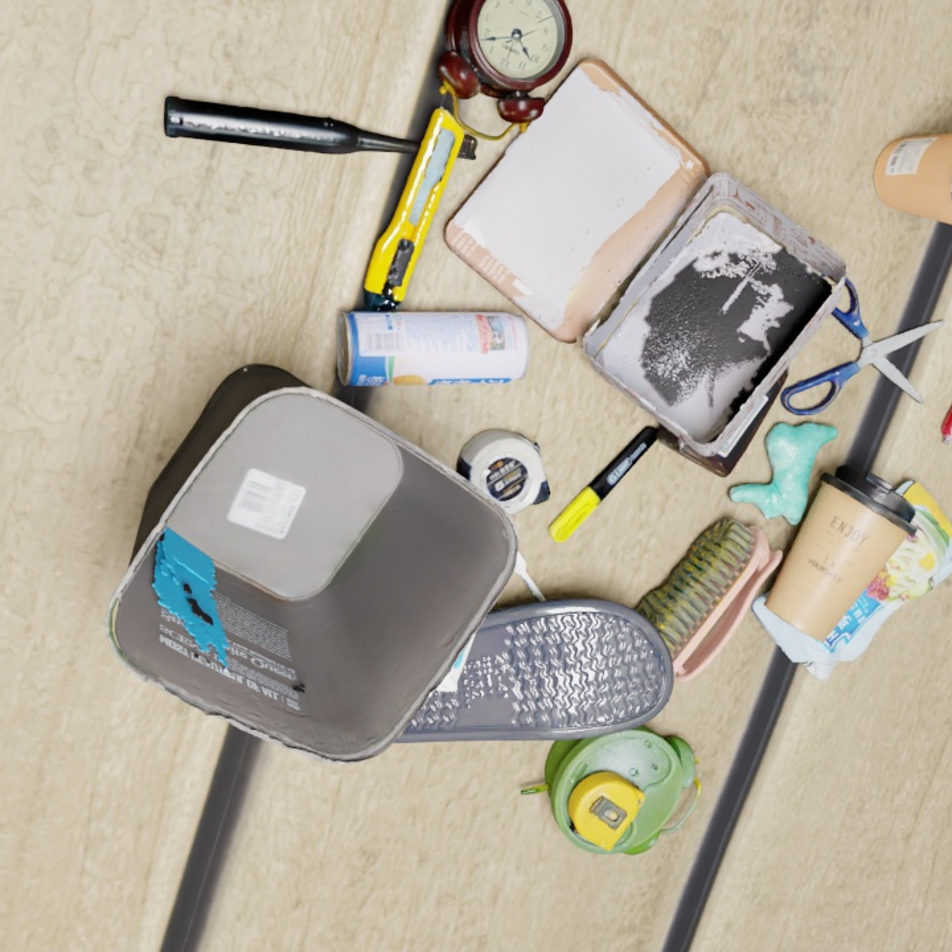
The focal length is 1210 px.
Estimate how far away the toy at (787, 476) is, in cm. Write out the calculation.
Edge pixels: (807, 422), (766, 518)
Actual size across the line of sight: about 9.0 cm
Size in the image = sqrt((807 - 766)^2 + (518 - 422)^2) = 104 px
Depth = focal length * actual size / size in the image = 1210 * 9.0 / 104 = 104.7 cm
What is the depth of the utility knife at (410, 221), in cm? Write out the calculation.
Edge pixels: (452, 114), (372, 310)
Actual size across the line of sight: about 15.0 cm
Size in the image = sqrt((452 - 372)^2 + (310 - 114)^2) = 212 px
Depth = focal length * actual size / size in the image = 1210 * 15.0 / 212 = 85.6 cm
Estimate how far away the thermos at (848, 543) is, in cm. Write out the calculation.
Edge pixels: (886, 481), (776, 616)
Actual size across the line of sight: about 14.8 cm
Size in the image = sqrt((886 - 776)^2 + (616 - 481)^2) = 174 px
Depth = focal length * actual size / size in the image = 1210 * 14.8 / 174 = 102.9 cm
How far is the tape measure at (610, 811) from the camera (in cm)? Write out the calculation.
Edge pixels: (622, 776), (580, 838)
Actual size across the line of sight: about 6.1 cm
Size in the image = sqrt((622 - 580)^2 + (838 - 776)^2) = 75 px
Depth = focal length * actual size / size in the image = 1210 * 6.1 / 75 = 98.4 cm
